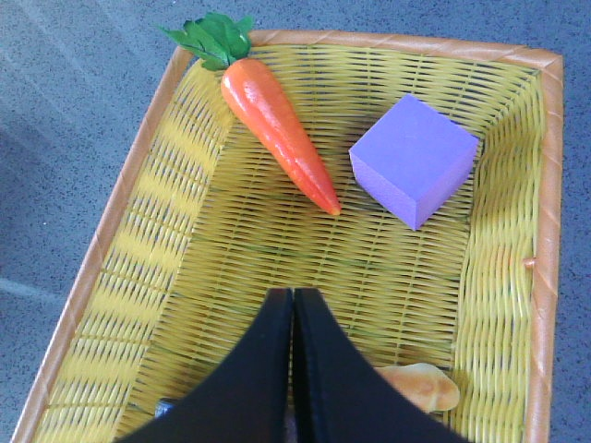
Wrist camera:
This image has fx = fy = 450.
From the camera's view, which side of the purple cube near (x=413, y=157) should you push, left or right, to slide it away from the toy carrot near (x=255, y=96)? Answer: Left
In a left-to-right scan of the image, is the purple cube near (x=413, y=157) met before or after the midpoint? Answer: After
